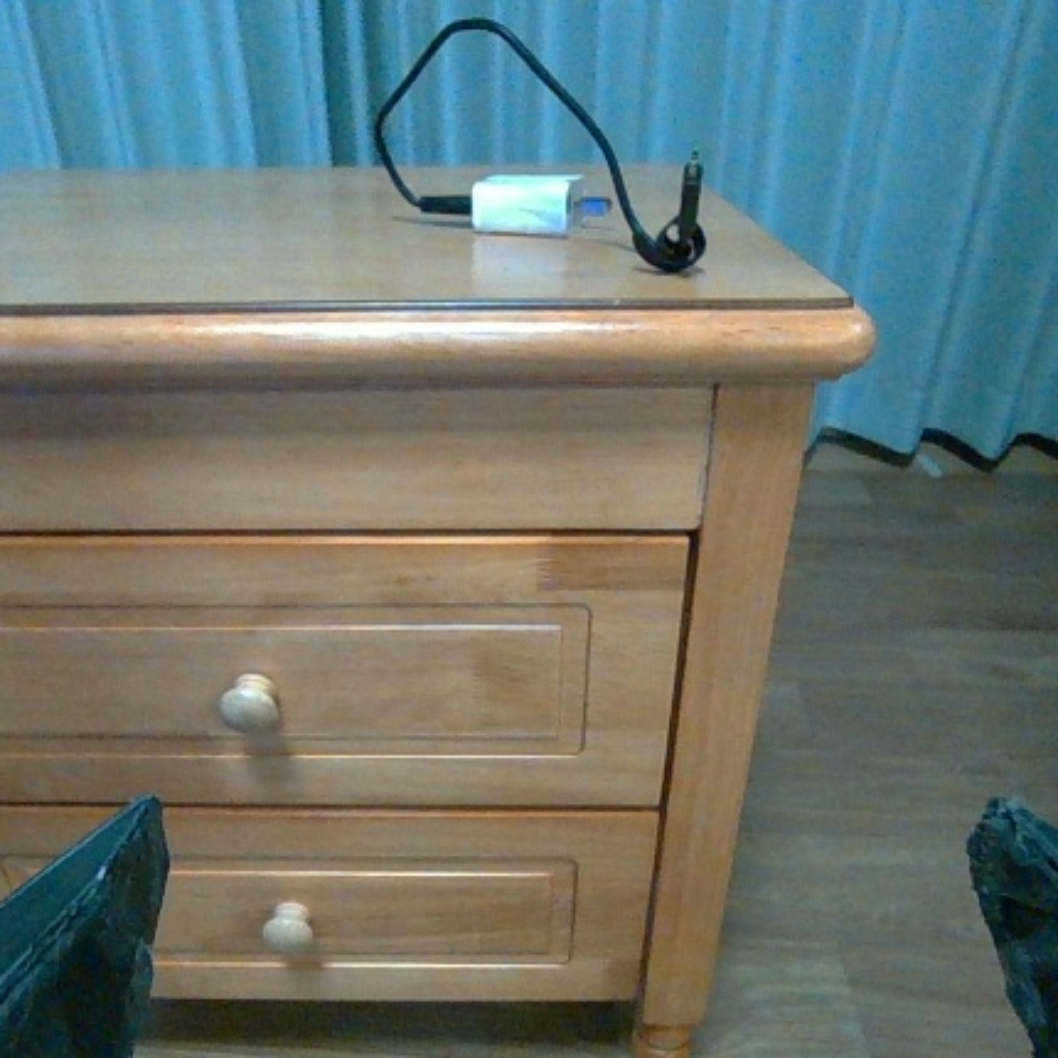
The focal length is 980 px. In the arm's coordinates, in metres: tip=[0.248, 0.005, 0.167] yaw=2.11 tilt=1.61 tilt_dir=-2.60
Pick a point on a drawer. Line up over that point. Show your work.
Drawer: at (249, 670)
Where the gripper would land: below the picture
Offset right in the picture ~ -0.113 m
Offset up in the picture ~ 0.296 m
Picture right, in the arm's axes = (cos(yaw), sin(yaw)) = (cos(2.11), sin(2.11)) = (-0.513, 0.858)
Picture up, in the arm's axes = (-sin(yaw), cos(yaw)) = (-0.858, -0.513)
Move = offset right * picture right + offset up * picture up = -0.113 * (-0.513, 0.858) + 0.296 * (-0.858, -0.513) = (-0.196, -0.249) m
New position = tip + move = (0.248, 0.005) + (-0.196, -0.249) = (0.052, -0.244) m
Distance to move = sqrt((-0.196)**2 + (-0.249)**2) = 0.317 m
Lined up before moving (within 0.02 m)? 0.317 >= 0.02, so no
